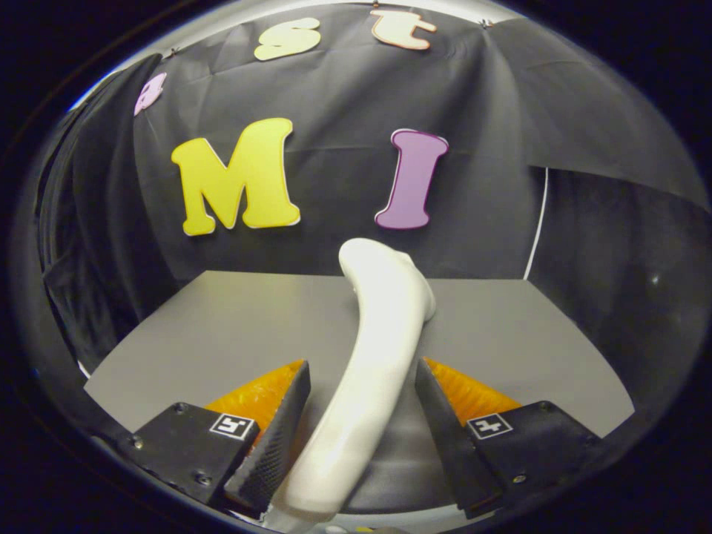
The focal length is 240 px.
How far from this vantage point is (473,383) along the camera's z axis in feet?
0.34

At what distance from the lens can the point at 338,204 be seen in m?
0.54

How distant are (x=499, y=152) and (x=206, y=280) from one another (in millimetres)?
662

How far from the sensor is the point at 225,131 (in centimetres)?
41.7

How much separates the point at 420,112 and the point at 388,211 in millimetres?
301

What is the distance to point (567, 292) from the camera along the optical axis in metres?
0.38

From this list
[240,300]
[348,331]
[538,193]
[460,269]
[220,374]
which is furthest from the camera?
[460,269]

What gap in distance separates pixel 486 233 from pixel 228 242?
654 millimetres

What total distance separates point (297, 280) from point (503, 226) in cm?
50.9

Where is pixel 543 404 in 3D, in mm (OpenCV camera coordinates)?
(81, 70, 61)

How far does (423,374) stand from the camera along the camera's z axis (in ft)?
0.42

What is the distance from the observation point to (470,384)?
10.3 cm

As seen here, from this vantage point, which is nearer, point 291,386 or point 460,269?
point 291,386

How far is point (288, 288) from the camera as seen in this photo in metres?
0.27

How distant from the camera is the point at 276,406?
0.09m

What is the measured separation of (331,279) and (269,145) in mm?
403

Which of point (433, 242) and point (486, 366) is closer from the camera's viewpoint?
point (486, 366)

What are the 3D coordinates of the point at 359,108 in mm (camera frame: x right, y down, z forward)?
(2, -414, 426)

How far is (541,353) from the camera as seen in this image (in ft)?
0.46

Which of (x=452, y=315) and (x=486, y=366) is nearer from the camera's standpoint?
(x=486, y=366)

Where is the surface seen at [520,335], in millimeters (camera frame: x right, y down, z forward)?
(146, 70, 168)

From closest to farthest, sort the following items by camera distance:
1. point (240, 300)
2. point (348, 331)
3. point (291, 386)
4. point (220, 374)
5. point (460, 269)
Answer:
1. point (291, 386)
2. point (220, 374)
3. point (348, 331)
4. point (240, 300)
5. point (460, 269)

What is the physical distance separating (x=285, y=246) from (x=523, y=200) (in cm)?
60.2
